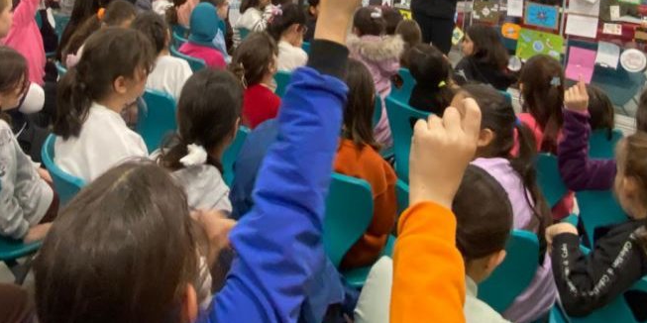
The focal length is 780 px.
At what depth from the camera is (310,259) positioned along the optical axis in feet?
3.42

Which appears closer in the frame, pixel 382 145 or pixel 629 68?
pixel 382 145

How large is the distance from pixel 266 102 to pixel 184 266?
245 centimetres

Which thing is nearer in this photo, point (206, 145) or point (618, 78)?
point (206, 145)

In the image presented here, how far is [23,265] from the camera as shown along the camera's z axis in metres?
2.71

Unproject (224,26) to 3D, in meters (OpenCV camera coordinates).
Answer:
(-0.79, -1.08, 6.13)

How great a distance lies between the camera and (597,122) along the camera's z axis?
330 cm

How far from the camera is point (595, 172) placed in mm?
2790

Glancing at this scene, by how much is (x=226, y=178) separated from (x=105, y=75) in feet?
1.92

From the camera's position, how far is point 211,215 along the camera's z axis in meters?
1.19

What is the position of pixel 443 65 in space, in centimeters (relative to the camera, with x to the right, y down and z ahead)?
(54, -43, 354)

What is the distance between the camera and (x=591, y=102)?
329 centimetres

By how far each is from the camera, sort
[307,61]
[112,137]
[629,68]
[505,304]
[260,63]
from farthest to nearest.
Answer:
[629,68] → [260,63] → [112,137] → [505,304] → [307,61]

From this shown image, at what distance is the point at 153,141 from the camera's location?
3.37 metres

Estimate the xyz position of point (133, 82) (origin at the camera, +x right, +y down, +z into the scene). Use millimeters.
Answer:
(-666, -276, 2690)

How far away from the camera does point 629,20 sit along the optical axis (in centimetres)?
708

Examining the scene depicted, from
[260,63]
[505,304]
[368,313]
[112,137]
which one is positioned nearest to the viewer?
[368,313]

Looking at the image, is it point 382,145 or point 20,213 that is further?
point 382,145

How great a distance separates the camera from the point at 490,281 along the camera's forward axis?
206 centimetres

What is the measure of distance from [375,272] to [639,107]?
4.98 feet

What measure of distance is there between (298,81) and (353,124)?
1.53m

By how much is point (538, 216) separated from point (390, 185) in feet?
1.51

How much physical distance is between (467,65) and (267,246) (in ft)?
13.5
